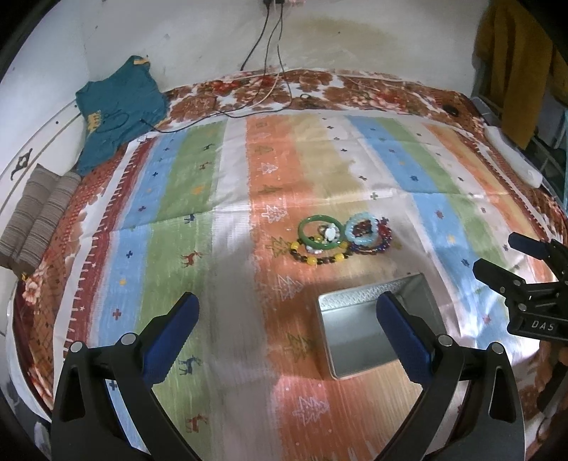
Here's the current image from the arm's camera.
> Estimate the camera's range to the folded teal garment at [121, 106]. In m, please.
About 0.548m
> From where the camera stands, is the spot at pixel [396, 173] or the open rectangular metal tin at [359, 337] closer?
The open rectangular metal tin at [359, 337]
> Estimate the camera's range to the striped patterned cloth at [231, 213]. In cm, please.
About 36.0cm
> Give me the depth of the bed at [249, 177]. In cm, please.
About 42.5cm
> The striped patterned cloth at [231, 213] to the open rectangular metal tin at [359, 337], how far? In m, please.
About 0.275m
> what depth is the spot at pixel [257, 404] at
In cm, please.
About 18.7cm
